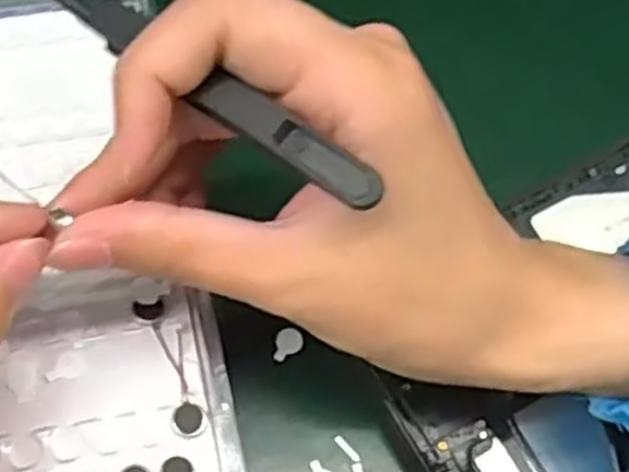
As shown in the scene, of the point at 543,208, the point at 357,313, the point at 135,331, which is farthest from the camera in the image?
the point at 543,208

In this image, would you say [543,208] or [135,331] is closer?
[135,331]

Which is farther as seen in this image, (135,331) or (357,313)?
(135,331)

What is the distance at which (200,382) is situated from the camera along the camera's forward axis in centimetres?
24.5

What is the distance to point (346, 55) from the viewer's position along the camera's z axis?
0.192m

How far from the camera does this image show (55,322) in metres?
0.245

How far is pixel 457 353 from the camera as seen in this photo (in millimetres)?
221

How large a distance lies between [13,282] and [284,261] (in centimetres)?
6.5

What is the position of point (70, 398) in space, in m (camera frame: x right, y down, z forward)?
(-0.072, 0.048, 0.238)

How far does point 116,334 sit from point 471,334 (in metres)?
0.104

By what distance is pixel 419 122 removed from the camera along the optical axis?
0.660ft

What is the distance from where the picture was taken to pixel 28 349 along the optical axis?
9.53 inches

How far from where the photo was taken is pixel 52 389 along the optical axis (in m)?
0.239

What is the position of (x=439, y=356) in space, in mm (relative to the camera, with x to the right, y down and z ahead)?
(32, 32, 221)

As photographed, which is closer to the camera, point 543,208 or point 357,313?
point 357,313

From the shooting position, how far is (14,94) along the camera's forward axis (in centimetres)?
26.8

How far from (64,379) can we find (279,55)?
11.7 cm

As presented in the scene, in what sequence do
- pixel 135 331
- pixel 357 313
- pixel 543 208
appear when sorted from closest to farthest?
pixel 357 313 → pixel 135 331 → pixel 543 208

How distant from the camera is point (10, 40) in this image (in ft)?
0.901

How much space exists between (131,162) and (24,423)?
0.299 feet

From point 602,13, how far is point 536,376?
0.195 m

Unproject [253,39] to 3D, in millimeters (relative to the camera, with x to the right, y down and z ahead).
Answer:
(-14, -41, 188)

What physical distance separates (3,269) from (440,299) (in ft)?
0.350
